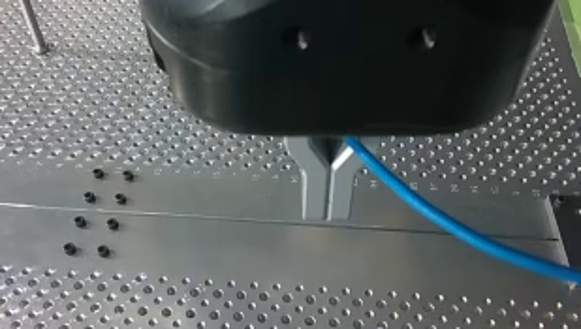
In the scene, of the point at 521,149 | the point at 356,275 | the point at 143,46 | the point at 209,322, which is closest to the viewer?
the point at 209,322

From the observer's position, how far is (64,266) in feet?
1.651

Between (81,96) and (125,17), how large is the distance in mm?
157

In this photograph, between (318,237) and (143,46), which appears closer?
(318,237)

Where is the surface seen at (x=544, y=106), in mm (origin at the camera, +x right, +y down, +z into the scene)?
(290, -67, 661)

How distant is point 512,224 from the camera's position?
1.796 feet

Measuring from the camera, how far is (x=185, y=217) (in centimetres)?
54.3

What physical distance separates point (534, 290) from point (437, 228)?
0.099m

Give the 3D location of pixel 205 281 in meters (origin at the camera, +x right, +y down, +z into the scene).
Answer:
(-0.074, 0.102, 0.498)

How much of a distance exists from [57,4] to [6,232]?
0.374m

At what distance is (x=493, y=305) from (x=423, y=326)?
0.066 m

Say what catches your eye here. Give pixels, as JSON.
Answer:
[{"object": "blue cable", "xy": [482, 239]}]

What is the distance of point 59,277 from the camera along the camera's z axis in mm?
496

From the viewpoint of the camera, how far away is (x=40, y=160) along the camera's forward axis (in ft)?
1.920

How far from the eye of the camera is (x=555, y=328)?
477 millimetres

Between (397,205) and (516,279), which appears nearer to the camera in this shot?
(516,279)

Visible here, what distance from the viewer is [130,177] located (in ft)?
1.880

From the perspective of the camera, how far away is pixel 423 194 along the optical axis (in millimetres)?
569
